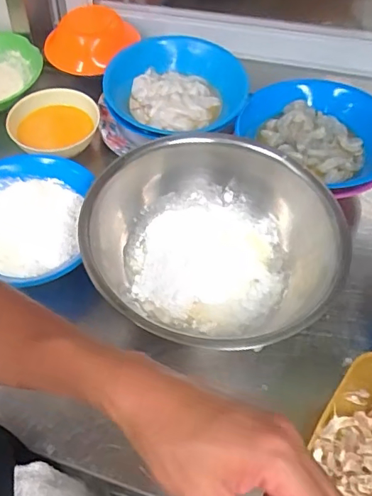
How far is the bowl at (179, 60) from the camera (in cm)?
75.1
